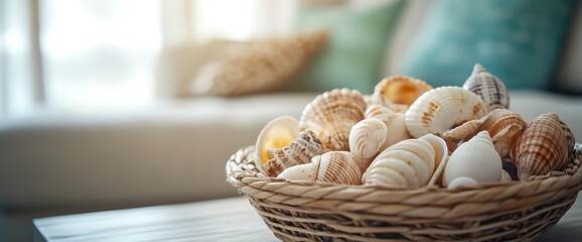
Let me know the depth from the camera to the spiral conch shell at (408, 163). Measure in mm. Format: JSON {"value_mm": 805}
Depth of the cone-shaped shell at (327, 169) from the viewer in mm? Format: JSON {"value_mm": 845}
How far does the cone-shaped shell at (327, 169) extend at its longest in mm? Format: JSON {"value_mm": 63}
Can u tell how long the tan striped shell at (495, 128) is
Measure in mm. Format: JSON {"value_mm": 66}
